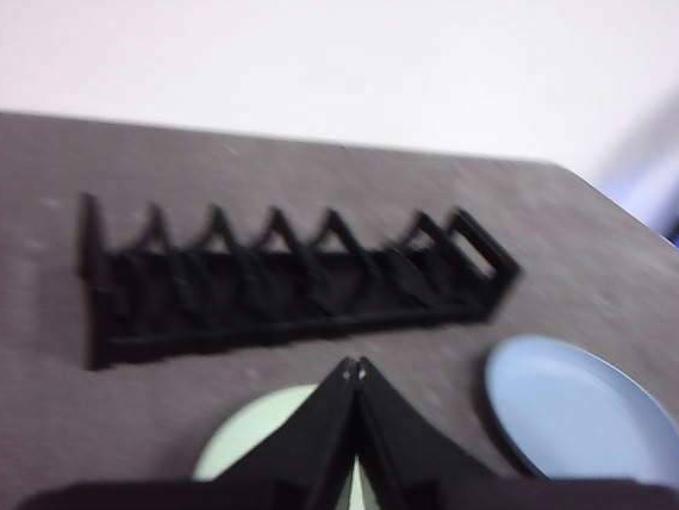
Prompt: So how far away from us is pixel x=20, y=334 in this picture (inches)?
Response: 15.9

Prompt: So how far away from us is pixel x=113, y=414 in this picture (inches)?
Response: 14.7

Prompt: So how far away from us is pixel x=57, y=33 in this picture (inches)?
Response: 24.6

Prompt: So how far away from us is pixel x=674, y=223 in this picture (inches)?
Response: 61.9

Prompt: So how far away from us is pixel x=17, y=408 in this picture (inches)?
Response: 14.0

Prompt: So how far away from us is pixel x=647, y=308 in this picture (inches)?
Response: 28.8

